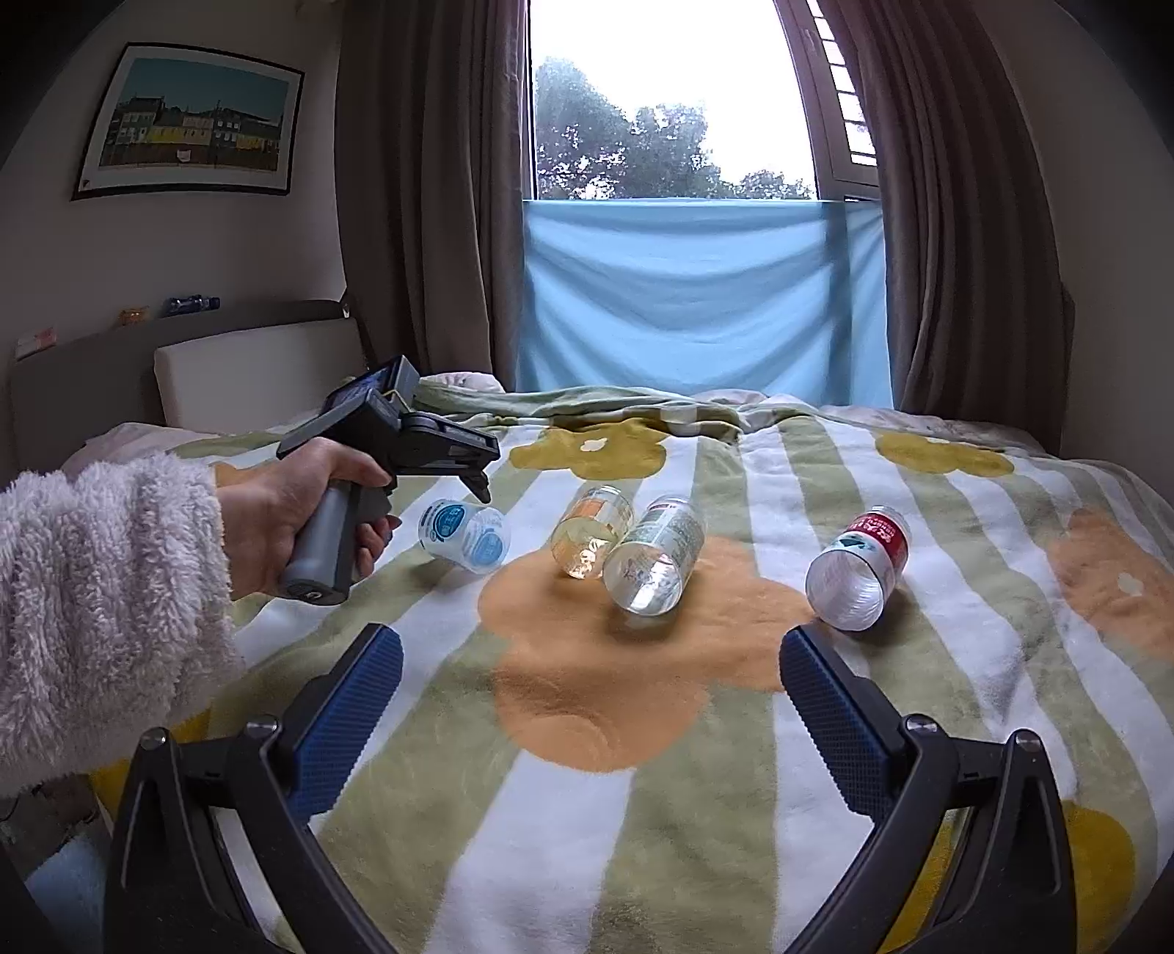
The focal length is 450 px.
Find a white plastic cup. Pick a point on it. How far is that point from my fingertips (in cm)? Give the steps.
Where the fingertips would meet: pixel (593, 624), depth ≈ 12.9 cm
White plastic cup: pixel (470, 534), depth ≈ 38.5 cm
Forward = object depth - fingertip depth = 38.5 - 12.9 = 25.6 cm
Right of the fingertips ≈ -10.5 cm
Down from the fingertips ≈ -0.6 cm
Distance = √(forward² + right² + down²) = √(25.6² + (-10.5)² + (-0.6)²) = 27.7 cm
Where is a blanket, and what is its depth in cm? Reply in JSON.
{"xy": [572, 776], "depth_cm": 20.2}
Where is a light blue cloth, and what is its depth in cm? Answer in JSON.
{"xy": [687, 296], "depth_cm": 114.4}
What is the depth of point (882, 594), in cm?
25.6
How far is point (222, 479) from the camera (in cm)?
51.2
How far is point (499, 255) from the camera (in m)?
1.08
